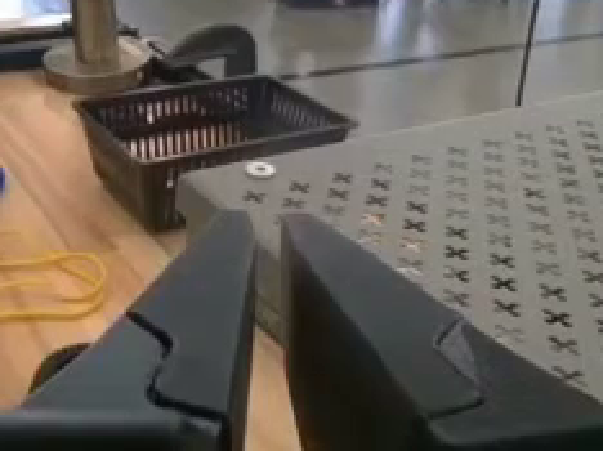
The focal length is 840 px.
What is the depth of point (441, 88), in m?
3.35
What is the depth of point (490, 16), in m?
4.47
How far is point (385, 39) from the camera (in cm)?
401.0
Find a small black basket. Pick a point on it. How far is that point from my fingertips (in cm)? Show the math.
Where the fingertips would meet: pixel (283, 245), depth ≈ 10.9 cm
Small black basket: pixel (168, 132), depth ≈ 58.6 cm
Ahead = object depth - fingertip depth = 58.6 - 10.9 = 47.7 cm
Right of the fingertips ≈ -3.4 cm
Down from the fingertips ≈ 0.2 cm
Straight-line distance = sqrt(ahead^2 + right^2 + down^2) = sqrt(47.7^2 + (-3.4)^2 + 0.2^2) = 47.8 cm
